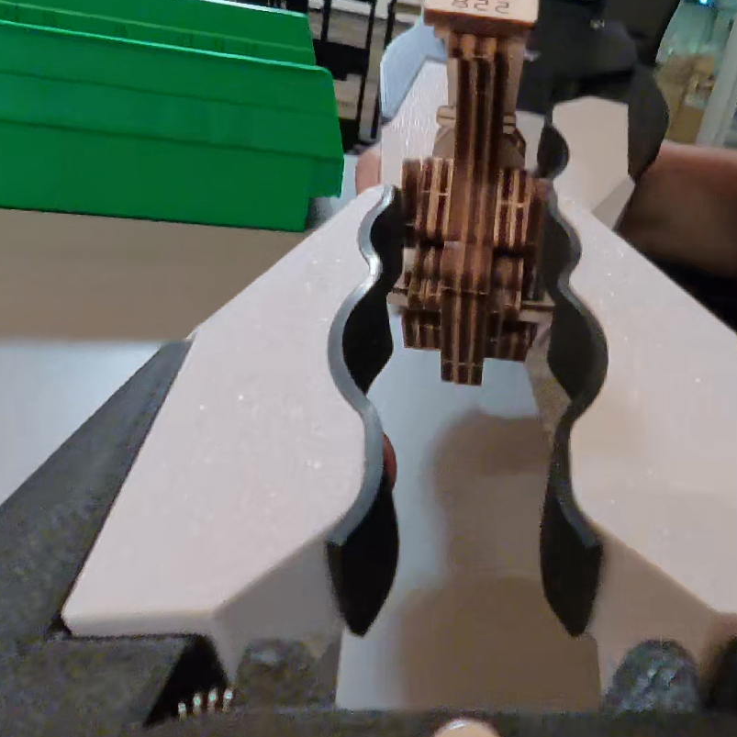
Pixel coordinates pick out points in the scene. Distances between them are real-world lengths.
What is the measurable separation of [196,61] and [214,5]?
0.201 meters

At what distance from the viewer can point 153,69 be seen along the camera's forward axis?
0.382 m

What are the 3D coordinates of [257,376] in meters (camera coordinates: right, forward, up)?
(-0.013, 0.092, 0.000)

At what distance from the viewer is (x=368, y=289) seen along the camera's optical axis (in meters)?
0.104

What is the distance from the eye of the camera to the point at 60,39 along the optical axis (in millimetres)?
369

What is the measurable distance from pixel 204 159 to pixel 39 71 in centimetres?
8.7

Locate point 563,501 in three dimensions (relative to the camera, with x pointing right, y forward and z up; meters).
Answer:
(0.020, 0.075, -0.013)

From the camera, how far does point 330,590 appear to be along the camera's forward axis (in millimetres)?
73

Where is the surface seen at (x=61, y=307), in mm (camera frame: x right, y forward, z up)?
(-133, 351, 32)

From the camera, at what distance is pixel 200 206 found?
436 mm

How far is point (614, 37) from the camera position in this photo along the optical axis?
24.3cm

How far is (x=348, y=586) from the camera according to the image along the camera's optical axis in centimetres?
7.6

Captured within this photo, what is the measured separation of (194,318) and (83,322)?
0.045 meters

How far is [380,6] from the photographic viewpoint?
297.6 cm

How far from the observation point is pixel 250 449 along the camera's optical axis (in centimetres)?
8.4
